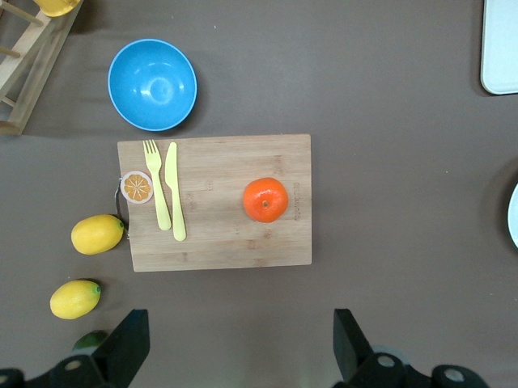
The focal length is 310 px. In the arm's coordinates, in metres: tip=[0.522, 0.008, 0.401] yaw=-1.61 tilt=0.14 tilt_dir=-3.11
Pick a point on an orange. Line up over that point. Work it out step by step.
Orange: at (265, 196)
Going straight down, the gripper lands at: (252, 186)
Offset right in the picture ≈ 0.019 m
Offset up in the picture ≈ -0.012 m
Picture right, in the arm's axes = (cos(yaw), sin(yaw)) = (cos(-1.61), sin(-1.61)) = (-0.039, -0.999)
Picture up, in the arm's axes = (-sin(yaw), cos(yaw)) = (0.999, -0.039)
Move = offset right × picture right + offset up × picture up = 0.019 × (-0.039, -0.999) + (-0.012) × (0.999, -0.039) = (-0.013, -0.019) m
Goal = tip + move = (0.522, 0.008) + (-0.013, -0.019) = (0.509, -0.011) m
Distance to move = √((-0.013)² + (-0.019)²) = 0.023 m
Lined up before moving (within 0.02 m)? 0.023 ≥ 0.02, so no
